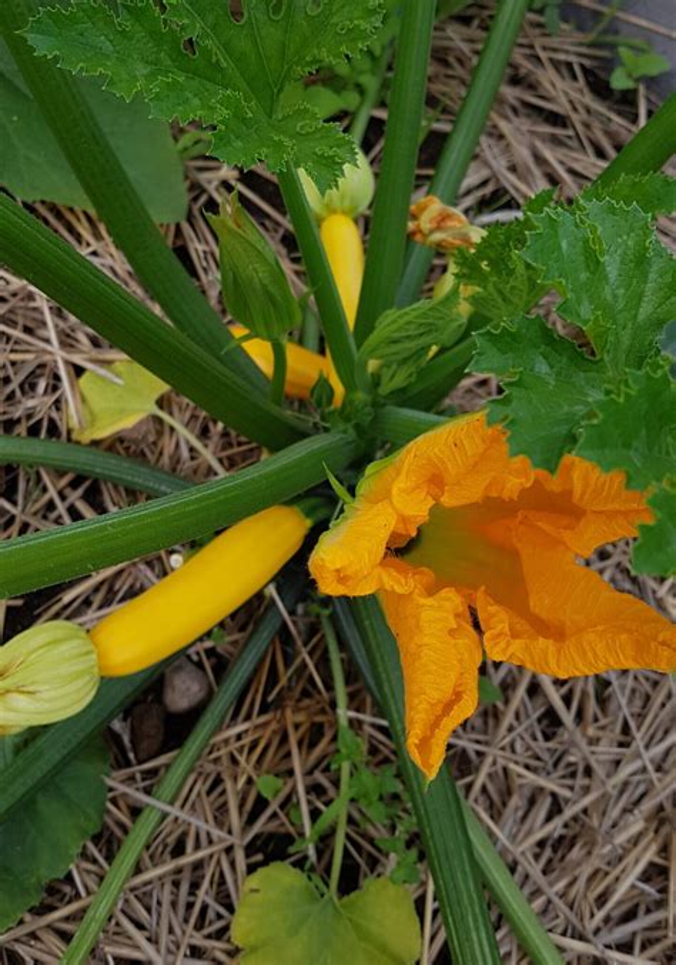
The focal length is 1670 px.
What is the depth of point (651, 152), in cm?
77.6
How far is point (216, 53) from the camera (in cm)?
67.9
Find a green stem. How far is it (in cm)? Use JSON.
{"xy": [431, 805], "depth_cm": 79.2}
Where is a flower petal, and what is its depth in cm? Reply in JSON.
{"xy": [434, 667], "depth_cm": 66.0}
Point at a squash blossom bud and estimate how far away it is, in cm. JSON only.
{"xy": [253, 276], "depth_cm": 75.8}
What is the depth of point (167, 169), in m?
0.990
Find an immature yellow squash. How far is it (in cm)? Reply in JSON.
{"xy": [198, 591], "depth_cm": 81.2}
